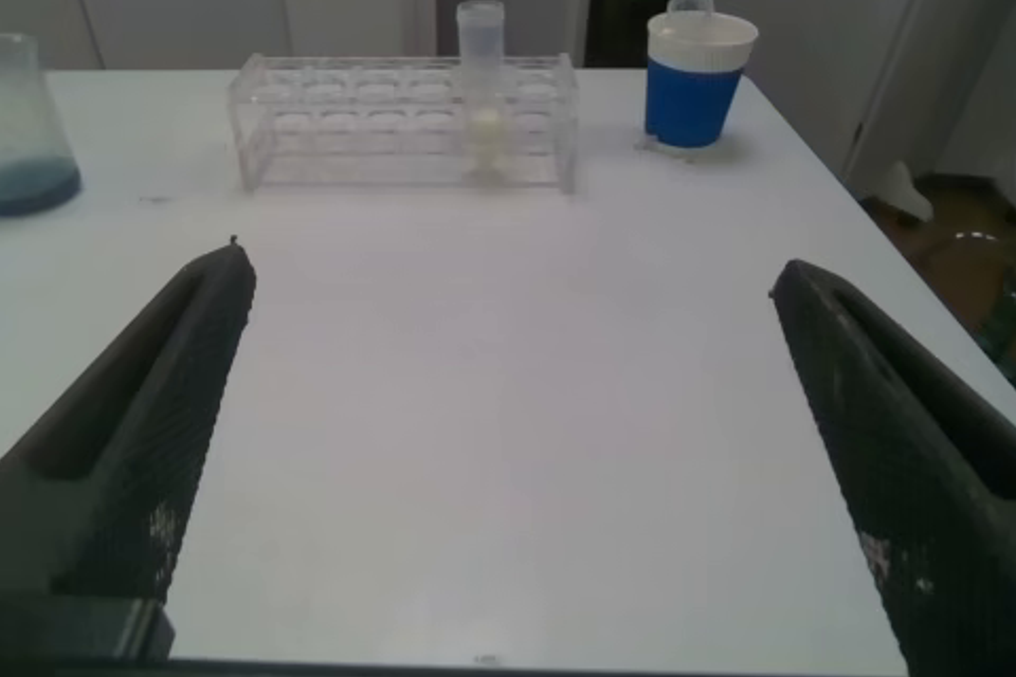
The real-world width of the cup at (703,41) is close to 2.7 inches.
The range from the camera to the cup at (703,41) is 19.7 inches.
